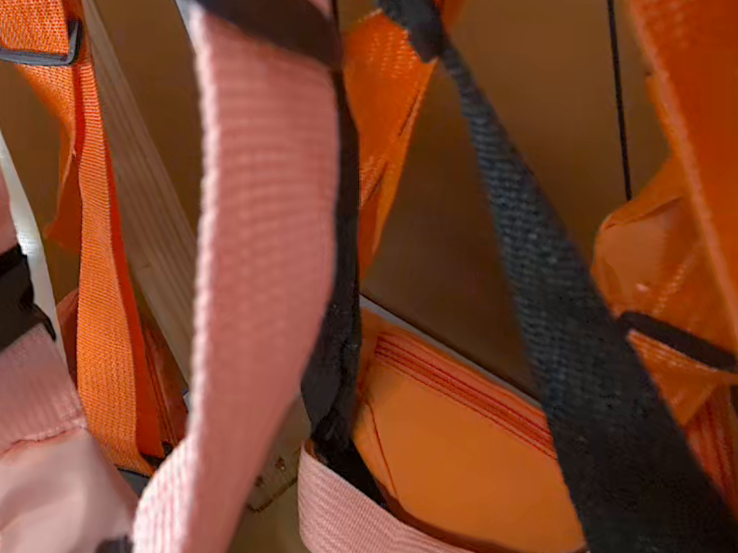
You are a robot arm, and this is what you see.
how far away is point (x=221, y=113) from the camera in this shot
approximately 2.5 in
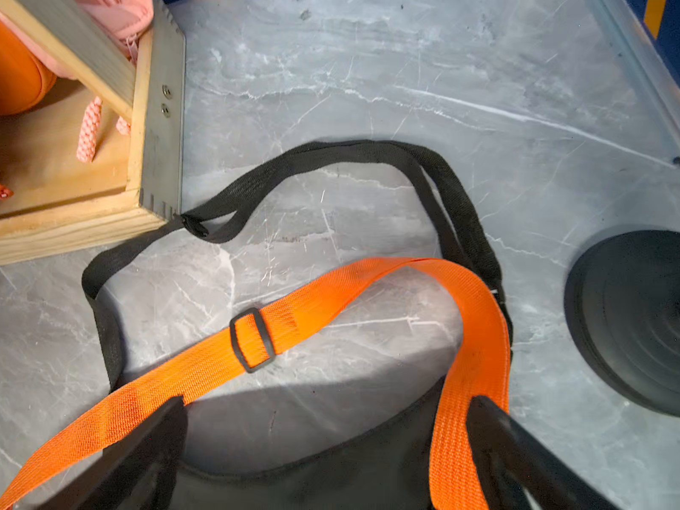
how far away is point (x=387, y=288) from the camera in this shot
approximately 9.3 in
